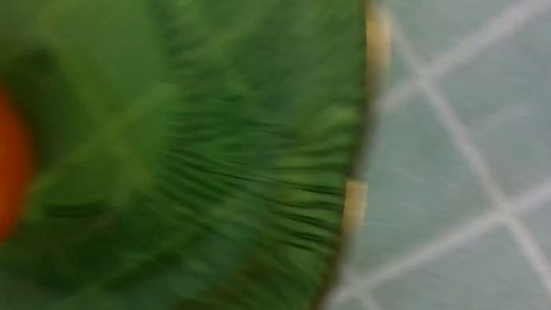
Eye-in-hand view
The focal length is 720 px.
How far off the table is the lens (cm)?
The camera is at 20.4 cm.

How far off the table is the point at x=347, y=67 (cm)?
It's 3.0 cm up.

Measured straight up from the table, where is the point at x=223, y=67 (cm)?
It's 0.0 cm up.

